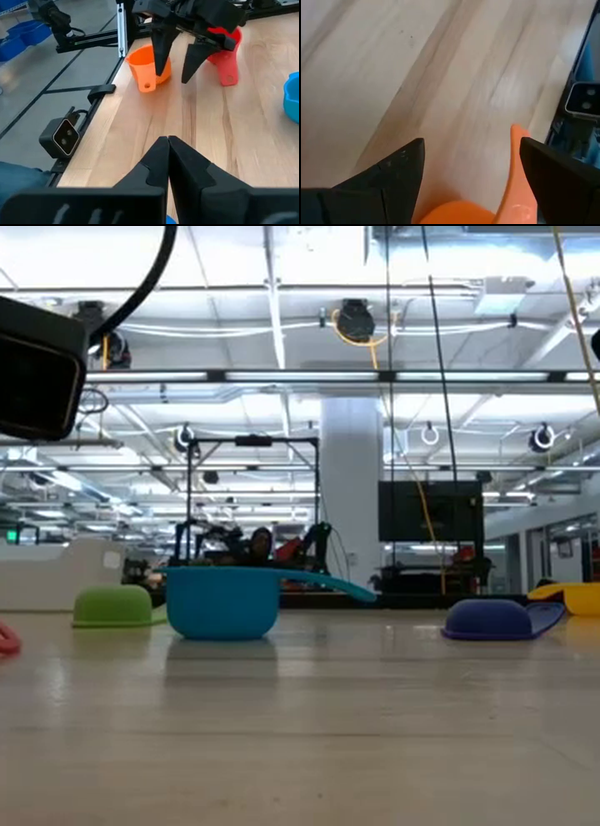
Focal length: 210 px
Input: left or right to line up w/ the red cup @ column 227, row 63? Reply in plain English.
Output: I'd say right.
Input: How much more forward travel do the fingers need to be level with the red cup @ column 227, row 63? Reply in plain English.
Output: Looks like 26.6 centimetres.
